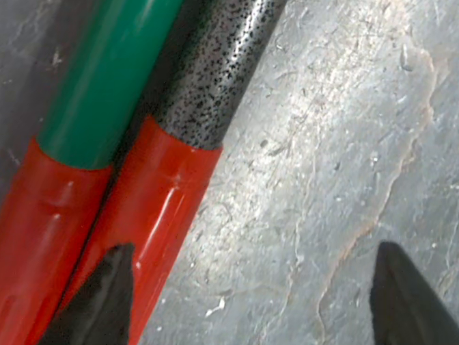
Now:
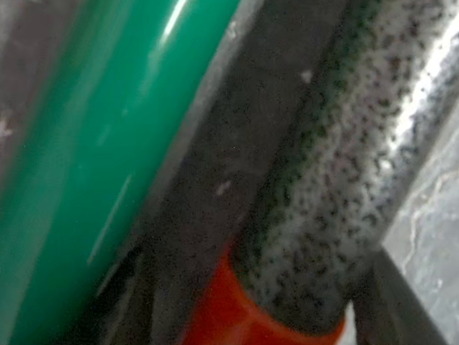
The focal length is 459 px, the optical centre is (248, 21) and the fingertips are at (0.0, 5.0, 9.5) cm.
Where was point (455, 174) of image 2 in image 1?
[341, 88]
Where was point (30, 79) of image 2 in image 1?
[74, 25]
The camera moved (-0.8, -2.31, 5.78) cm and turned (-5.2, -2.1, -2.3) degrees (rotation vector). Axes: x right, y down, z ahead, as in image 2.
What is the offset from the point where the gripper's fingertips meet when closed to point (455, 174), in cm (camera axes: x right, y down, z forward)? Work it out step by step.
In image 1: (341, 88)
Lens distortion: small
Without the rotation = (341, 88) rotated by (5.2, 2.1, 2.3) degrees = (356, 50)
Disparity in y = 50 - 174 = -124 px
Pixels from centre = 50 - 21 = 29 px
Depth = (focal length × move down - pixels from centre × move ahead) / disparity = (459 × (-2.31) - 29 × 5.78) / (-124) = (-1060.29 - 167.62) / (-124) = -1227.91 / (-124) = 9.9 cm
Right of the camera ≈ 4.5 cm
Down from the camera ≈ 3.1 cm
From the fingertips = (right, down, depth) - fingertips = (4.5, 3.1, 9.9) - (0.0, 5.0, 9.5) = (4.5, -1.9, 0.4) cm
Between the fingers? maybe
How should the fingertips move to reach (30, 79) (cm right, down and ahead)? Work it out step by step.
In image 1: (74, 25)
Lens distortion: small
Without the rotation = (74, 25) rotated by (5.2, 2.1, 2.3) degrees = (93, -23)
Disparity in y = -23 - 79 = -102 px
Pixels from centre = -23 - 21 = -44 px
Depth = (focal length × move down - pixels from centre × move ahead) / disparity = (459 × (-2.31) - (-44) × 5.78) / (-102) = (-1060.29 - (-254.32)) / (-102) = -805.97 / (-102) = 7.9 cm
Right of the camera = (x - centre x) × depth / focal length = (30 - 248) × 7.9 / 459 = -3.8 cm
Down from the camera = (y - centre y) × depth / focal length = (79 - 21) × 7.9 / 459 = 1.0 cm
From the fingertips = (right, down, depth) - fingertips = (-3.8, 1.0, 7.9) - (0.0, 5.0, 9.5) = (-3.8, -4.0, -1.6) cm
Between the fingers? no
